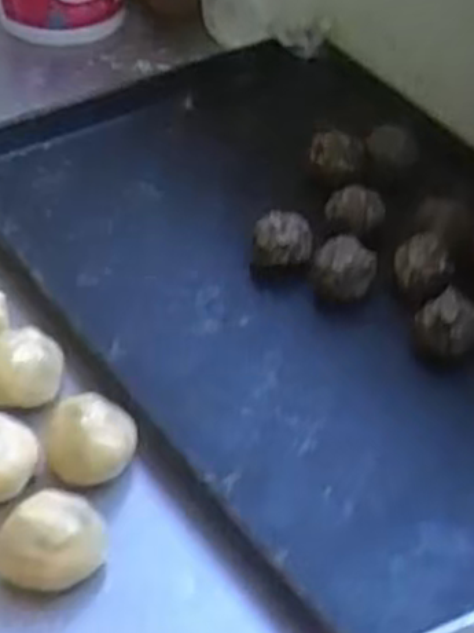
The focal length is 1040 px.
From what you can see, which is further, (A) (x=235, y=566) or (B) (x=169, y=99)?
(B) (x=169, y=99)

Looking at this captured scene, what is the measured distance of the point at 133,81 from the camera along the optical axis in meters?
1.028

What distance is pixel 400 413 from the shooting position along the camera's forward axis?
2.383 ft

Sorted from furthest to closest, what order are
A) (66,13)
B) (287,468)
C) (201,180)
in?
(66,13) → (201,180) → (287,468)

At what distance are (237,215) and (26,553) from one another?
14.23 inches

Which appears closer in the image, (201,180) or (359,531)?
(359,531)

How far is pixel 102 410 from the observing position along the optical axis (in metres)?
0.681

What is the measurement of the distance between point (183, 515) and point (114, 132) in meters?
0.408

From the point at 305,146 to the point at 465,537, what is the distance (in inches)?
15.74

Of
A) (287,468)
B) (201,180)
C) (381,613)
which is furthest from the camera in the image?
(201,180)

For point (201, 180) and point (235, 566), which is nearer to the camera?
point (235, 566)

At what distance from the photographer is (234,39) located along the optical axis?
1.077 meters

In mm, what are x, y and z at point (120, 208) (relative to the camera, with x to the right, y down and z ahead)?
(-96, -90, 887)

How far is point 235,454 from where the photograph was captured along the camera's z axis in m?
0.704

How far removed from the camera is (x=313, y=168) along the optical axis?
88.7 centimetres

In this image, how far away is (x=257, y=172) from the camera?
908 mm

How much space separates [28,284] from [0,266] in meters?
0.036

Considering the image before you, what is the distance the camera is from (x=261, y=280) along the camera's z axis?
0.816 meters

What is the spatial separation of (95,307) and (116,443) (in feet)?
0.525

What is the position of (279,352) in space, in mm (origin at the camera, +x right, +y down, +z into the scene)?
(32, 27, 768)

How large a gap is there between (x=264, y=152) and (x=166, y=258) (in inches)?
6.00

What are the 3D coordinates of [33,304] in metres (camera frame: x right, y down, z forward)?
(-0.146, -0.008, 0.774)

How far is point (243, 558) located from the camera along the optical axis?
25.26 inches
